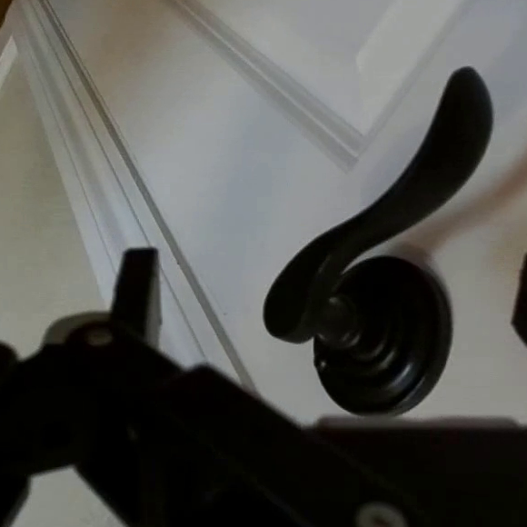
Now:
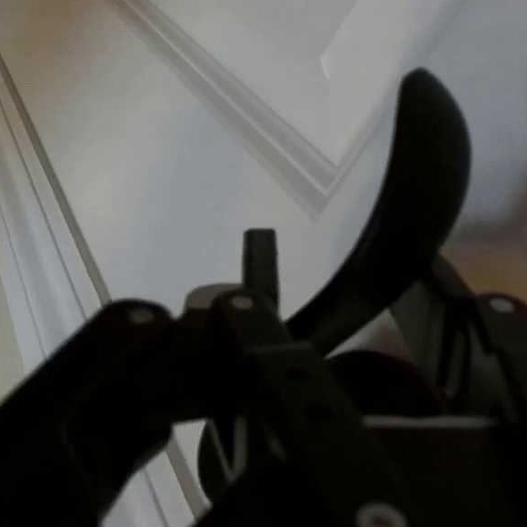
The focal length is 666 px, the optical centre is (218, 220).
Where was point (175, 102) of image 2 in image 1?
[237, 94]
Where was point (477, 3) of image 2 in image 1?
[472, 12]
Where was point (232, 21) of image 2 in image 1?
[285, 30]
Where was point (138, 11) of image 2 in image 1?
[205, 23]
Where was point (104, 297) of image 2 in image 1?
[175, 249]
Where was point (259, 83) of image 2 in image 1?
[306, 77]
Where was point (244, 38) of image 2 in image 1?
[295, 43]
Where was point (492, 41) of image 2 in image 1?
[482, 39]
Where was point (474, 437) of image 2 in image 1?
on the gripper
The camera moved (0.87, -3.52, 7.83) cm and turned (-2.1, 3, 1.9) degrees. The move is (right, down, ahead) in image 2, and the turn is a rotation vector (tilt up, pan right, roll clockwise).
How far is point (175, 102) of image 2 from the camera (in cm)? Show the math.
Same point in image 1: (237, 94)
Lens distortion: small
Corrected for the turn = (237, 94) rotated by (2.1, -3, -1.9) degrees = (198, 69)
Shift in y = 69 - 102 = -33 px
Pixels from centre = 69 - 220 = -151 px
Depth = (focal length * move down - pixels from centre * move ahead) / shift = (666 * (-3.52) - (-151) * 7.83) / (-33) = (-2344.32 - (-1182.33)) / (-33) = -1161.99 / (-33) = 35.2 cm
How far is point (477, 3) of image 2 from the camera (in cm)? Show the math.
Same point in image 1: (472, 12)
Lens distortion: small
Corrected for the turn = (472, 12) rotated by (2.1, -3, -1.9) degrees = (428, -19)
Shift in x = 428 - 477 = -49 px
Pixels from centre = 428 - 218 = 210 px
Depth = (focal length * move right - pixels from centre * move ahead) / shift = (666 * 0.87 - 210 * 7.83) / (-49) = (579.42 - 1644.3) / (-49) = -1064.88 / (-49) = 21.7 cm
